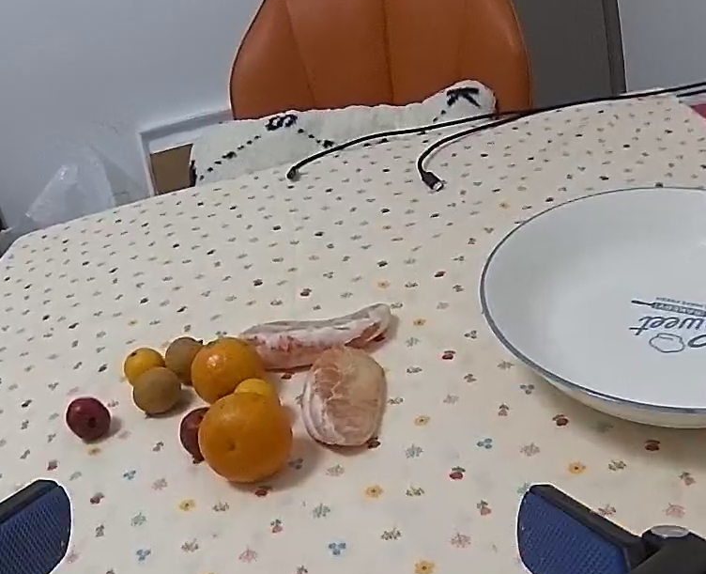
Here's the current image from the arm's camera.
The surface at x=420, y=381 and the surface at x=399, y=1: how much farther off is the second one (inches)? -> 26.0 inches
what is distance of the surface at x=208, y=23 to the camera
Give it in inches. -> 68.2 inches
The surface at x=129, y=296 — depth (inches)? -> 20.2 inches
For the log: distance between the surface at x=208, y=23 and the surface at x=129, y=296 (inches)? -> 56.0 inches
